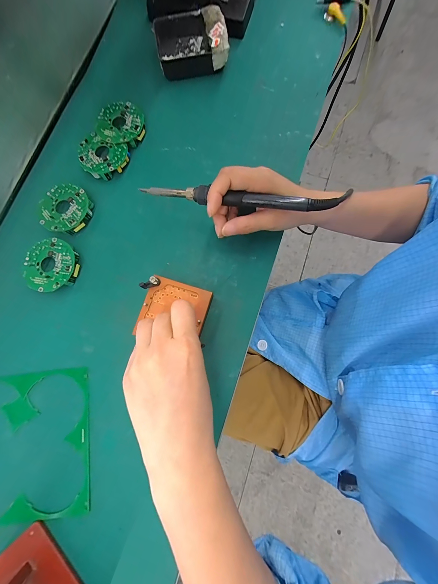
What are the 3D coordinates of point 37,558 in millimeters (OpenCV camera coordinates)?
(-180, 265, 227)

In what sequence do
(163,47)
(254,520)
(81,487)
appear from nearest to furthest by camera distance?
(81,487) → (163,47) → (254,520)

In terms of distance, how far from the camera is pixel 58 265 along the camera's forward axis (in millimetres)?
272

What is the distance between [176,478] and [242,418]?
0.793ft

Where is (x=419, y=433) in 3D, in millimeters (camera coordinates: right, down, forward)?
(166, 117, 189)

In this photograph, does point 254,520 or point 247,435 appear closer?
point 247,435

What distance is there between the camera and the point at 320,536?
2.754 feet

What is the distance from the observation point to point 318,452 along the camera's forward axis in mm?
367

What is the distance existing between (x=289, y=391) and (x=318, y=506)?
840 millimetres

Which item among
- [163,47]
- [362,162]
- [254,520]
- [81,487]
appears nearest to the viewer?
[81,487]

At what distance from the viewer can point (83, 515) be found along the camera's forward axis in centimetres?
23.4

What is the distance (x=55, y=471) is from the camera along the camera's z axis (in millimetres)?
243

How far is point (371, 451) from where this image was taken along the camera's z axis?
0.22m

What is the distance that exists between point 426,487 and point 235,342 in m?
0.19

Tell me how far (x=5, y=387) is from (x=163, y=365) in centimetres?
23.1

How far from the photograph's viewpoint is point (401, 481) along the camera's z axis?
0.19 m

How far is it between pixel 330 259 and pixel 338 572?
1.16m

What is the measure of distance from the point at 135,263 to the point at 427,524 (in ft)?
1.14

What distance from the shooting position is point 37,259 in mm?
275

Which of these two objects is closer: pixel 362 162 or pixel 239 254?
pixel 239 254

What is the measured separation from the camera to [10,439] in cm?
25.1

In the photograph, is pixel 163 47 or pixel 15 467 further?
pixel 163 47

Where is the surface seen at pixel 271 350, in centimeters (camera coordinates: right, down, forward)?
(9.4, 10.5, 40.8)
